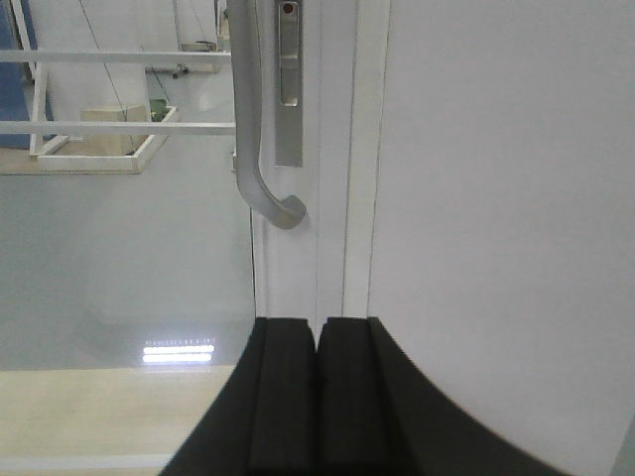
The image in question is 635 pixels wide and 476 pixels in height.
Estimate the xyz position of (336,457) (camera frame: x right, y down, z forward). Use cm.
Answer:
(0.3, 3.6, 7.5)

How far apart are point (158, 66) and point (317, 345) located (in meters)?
0.42

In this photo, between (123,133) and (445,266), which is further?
(445,266)

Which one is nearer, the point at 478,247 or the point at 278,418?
the point at 278,418

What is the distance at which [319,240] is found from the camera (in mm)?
569

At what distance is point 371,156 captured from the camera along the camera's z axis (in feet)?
1.71

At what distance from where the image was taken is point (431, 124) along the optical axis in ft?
1.68

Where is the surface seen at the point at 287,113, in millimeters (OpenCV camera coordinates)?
(-30, -110, 494)

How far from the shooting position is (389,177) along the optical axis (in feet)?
1.76

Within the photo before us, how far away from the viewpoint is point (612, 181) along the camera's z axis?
1.813ft

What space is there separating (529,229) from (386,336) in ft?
1.72

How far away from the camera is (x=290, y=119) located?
497 mm

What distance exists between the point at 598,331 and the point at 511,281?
0.15 m

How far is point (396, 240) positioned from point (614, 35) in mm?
295

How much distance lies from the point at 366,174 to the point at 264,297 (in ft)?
0.66

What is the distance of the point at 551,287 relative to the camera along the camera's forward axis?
0.61m

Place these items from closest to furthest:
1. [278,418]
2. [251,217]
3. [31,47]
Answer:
1. [278,418]
2. [31,47]
3. [251,217]

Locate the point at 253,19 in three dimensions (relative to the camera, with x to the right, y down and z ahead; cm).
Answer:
(-5.8, -18.3, 44.4)

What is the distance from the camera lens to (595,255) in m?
0.60

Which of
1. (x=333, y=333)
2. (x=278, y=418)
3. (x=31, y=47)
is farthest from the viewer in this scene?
(x=31, y=47)

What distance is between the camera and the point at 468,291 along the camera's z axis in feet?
2.01

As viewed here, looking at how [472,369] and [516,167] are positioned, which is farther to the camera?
[472,369]

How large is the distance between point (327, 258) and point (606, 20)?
0.37m
